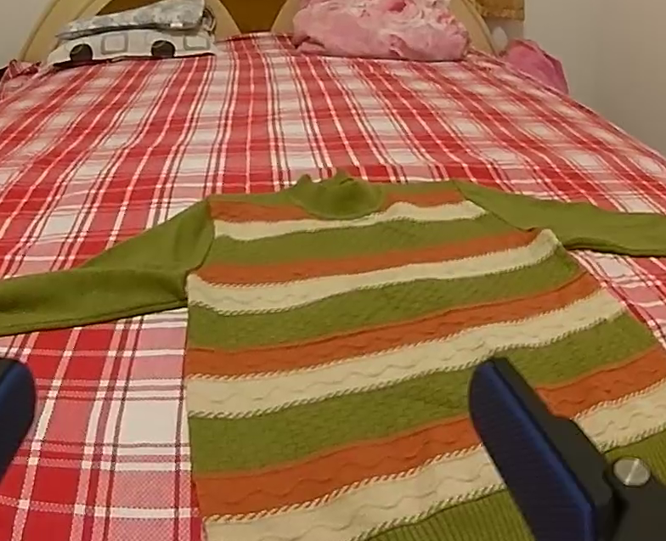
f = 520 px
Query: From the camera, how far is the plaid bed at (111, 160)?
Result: approx. 77.0 cm
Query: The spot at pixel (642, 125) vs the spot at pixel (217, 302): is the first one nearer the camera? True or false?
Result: false
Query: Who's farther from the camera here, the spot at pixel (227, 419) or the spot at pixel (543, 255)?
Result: the spot at pixel (543, 255)
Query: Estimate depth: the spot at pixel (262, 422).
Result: approx. 36.7 cm
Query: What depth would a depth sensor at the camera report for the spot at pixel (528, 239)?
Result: approx. 59.9 cm
